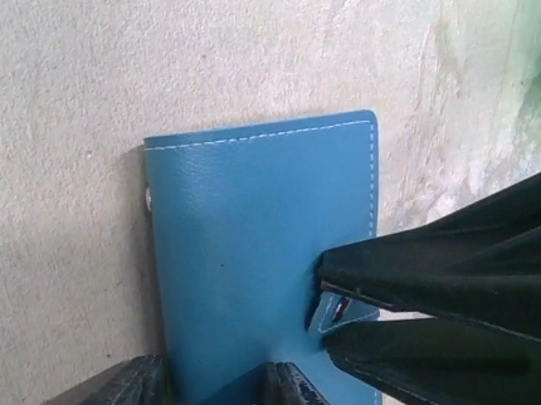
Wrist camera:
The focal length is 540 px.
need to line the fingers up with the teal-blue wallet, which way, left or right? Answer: Right
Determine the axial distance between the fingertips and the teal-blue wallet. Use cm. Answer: 3.3 centimeters
